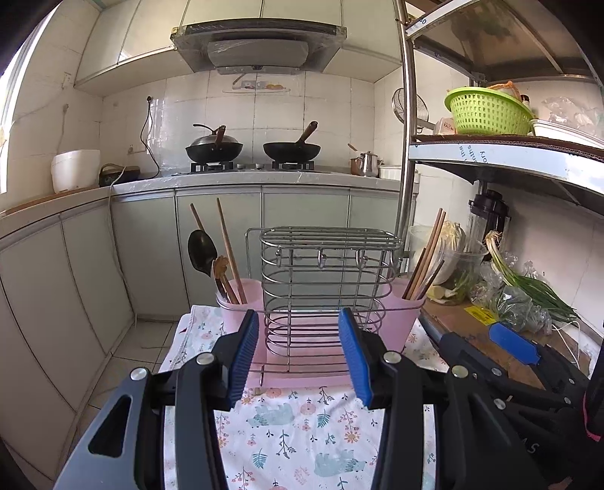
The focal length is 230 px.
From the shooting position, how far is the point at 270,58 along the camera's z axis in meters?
1.025

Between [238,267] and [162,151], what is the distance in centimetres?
100.8

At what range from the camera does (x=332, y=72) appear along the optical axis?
1196 mm

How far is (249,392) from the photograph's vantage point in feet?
1.019

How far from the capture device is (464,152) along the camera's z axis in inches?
13.23

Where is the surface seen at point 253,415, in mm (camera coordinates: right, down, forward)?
(-65, 224, 265)

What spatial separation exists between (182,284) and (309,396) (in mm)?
950

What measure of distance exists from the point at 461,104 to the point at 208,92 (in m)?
1.496

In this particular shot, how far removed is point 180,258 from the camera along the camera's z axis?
0.991 m

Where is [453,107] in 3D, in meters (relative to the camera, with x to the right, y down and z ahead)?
(0.307, -0.298, 0.317)

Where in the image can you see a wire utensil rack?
(324,297)

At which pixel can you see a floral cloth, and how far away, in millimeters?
[295, 426], 254 millimeters

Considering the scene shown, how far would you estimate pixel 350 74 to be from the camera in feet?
3.972

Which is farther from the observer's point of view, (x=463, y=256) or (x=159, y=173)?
(x=159, y=173)

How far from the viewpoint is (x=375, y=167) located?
122.3cm

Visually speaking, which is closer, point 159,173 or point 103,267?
point 103,267

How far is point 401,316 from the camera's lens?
0.273 metres

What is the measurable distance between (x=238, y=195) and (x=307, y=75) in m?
1.059

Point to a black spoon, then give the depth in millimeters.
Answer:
(202,251), 244 millimeters

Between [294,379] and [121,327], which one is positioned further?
[121,327]
